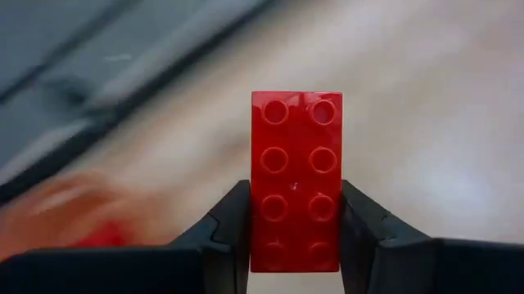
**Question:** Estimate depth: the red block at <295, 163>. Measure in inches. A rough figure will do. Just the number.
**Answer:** 3

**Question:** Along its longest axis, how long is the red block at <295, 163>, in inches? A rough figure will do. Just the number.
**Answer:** 2

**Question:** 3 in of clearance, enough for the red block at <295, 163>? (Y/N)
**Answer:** Y

